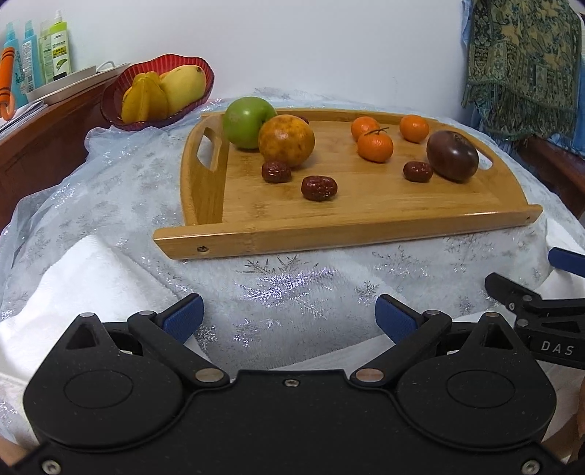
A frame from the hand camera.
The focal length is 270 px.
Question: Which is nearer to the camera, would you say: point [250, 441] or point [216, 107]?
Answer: Point [250, 441]

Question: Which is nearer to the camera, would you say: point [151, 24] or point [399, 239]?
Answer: Point [399, 239]

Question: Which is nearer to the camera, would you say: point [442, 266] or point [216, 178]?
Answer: Point [442, 266]

